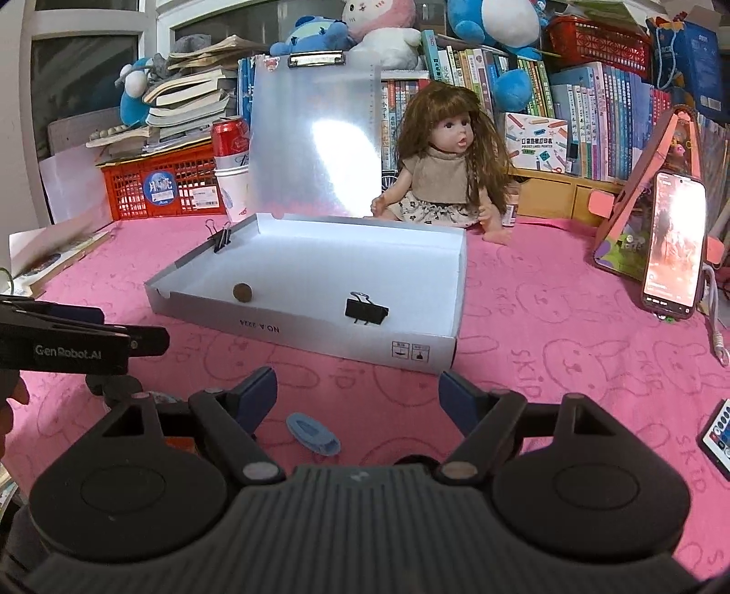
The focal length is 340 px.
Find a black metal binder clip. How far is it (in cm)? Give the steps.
Position in the image: (358, 308)
Edge pixels: (346, 299), (381, 322)
Apparent size = √((381 − 346)² + (322 − 299)²) = 42 px
Real size ≈ 3.7 cm
Depth = focal length × real size / apparent size = 340 × 3.7 / 42 = 30.0 cm
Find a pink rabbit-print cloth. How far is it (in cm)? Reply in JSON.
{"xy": [548, 326], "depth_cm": 28.7}
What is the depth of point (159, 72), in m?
0.56
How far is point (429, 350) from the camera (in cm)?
22.9
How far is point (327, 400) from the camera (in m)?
0.22
